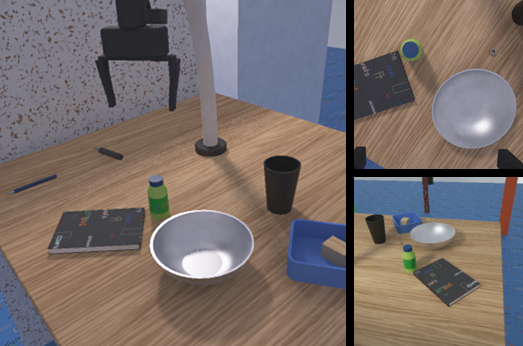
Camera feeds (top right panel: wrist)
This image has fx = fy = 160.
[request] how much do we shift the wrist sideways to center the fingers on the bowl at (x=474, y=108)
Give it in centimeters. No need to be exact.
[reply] 13 cm right
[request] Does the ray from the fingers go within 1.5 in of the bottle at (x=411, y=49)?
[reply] no
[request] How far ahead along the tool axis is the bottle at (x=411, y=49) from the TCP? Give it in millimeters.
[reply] 187 mm
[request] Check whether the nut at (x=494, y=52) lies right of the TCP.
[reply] yes
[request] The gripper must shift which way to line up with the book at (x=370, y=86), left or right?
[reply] left
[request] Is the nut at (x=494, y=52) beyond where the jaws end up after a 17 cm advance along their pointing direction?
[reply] yes
